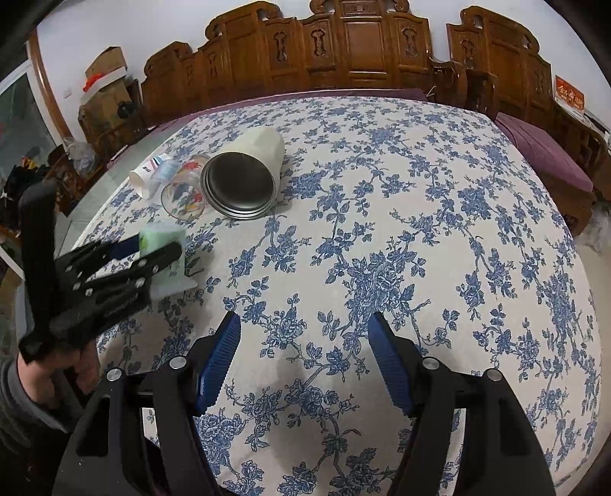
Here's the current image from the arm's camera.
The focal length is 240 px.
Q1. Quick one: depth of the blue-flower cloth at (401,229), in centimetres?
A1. 23.2cm

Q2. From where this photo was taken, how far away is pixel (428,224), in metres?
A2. 0.230m

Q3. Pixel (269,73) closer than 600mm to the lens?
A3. No

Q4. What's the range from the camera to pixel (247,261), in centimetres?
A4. 24.0cm

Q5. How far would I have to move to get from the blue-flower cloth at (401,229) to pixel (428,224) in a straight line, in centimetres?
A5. 3.4cm

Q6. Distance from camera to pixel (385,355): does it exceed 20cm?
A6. No

